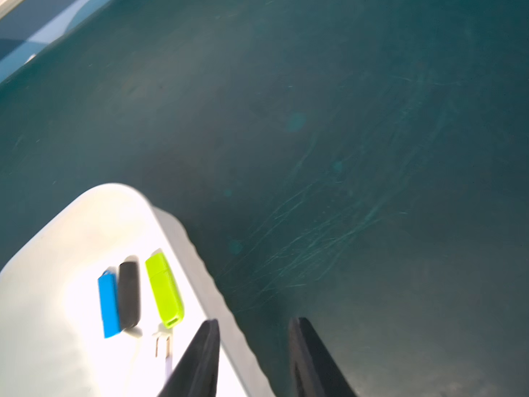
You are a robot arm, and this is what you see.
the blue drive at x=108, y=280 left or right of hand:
left
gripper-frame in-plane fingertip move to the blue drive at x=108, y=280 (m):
0.14 left; 0.08 down
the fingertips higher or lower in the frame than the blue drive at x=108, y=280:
lower
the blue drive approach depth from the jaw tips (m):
0.12
